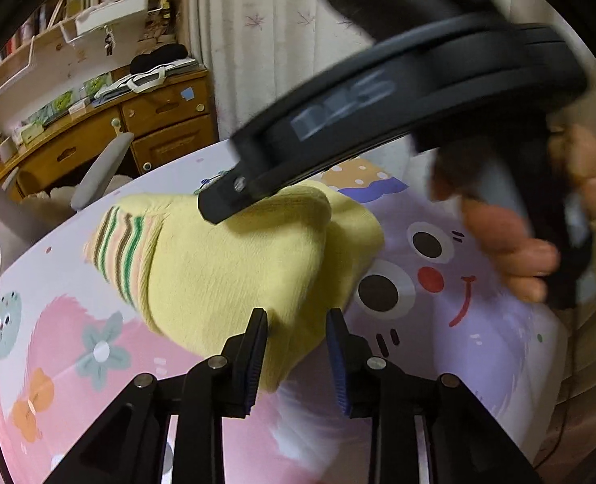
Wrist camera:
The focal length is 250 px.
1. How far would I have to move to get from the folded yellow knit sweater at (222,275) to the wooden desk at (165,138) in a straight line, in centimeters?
90.9 centimeters.
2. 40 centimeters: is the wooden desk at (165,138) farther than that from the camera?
Yep.
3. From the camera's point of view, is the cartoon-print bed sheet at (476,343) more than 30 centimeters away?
Nope.
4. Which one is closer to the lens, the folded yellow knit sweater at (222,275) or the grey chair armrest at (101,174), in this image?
The folded yellow knit sweater.
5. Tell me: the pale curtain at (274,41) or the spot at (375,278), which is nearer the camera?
The spot at (375,278).
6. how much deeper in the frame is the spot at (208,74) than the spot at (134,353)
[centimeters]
57.4 centimeters.
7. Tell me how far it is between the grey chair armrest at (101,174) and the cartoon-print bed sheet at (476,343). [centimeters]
62.1 centimeters.
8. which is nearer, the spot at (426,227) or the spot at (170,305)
The spot at (170,305).
